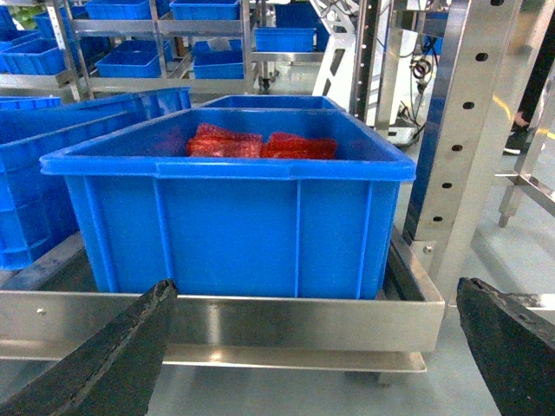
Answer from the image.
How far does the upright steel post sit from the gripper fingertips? about 37.5 centimeters
